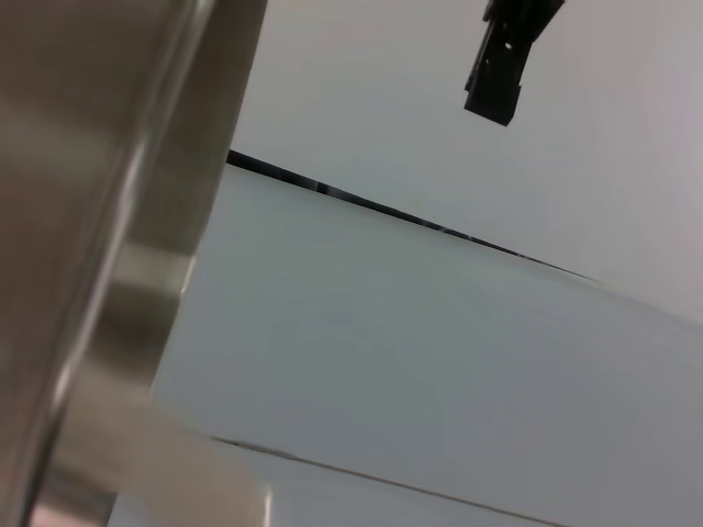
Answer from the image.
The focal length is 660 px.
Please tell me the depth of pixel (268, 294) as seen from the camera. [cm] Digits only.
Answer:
68.1
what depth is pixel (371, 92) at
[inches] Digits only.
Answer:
30.4
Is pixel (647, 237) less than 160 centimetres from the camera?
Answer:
Yes.
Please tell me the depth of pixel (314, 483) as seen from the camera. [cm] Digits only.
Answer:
53.2
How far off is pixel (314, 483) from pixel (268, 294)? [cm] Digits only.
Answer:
21.5
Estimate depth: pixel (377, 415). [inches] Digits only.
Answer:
23.8
